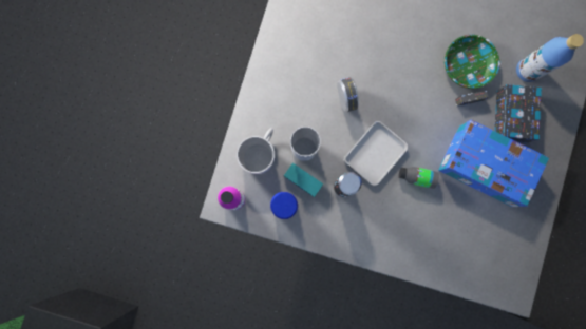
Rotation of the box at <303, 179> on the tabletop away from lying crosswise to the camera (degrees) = 35
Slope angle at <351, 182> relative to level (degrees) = 0
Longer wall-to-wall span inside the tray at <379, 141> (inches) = 5
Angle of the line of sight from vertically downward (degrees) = 8
